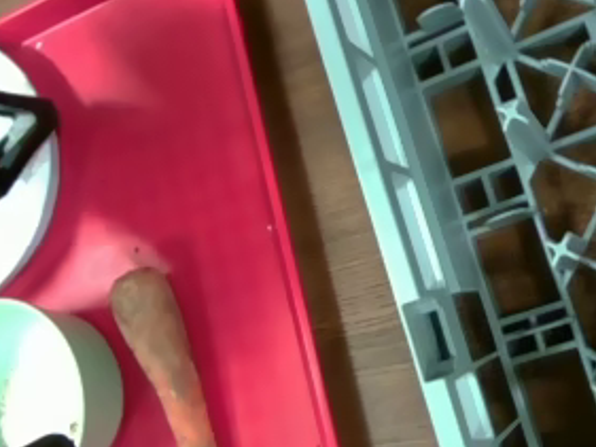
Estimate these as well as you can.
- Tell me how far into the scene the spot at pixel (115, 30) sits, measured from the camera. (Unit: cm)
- ~45.1 centimeters
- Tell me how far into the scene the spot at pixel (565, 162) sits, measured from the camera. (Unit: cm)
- ~30.9 centimeters
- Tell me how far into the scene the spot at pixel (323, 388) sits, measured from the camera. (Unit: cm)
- ~35.9 centimeters
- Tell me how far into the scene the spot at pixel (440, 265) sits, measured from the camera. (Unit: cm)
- ~28.1 centimeters
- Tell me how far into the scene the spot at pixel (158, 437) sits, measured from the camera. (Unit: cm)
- ~41.7 centimeters
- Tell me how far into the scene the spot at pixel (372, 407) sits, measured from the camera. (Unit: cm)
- ~35.8 centimeters
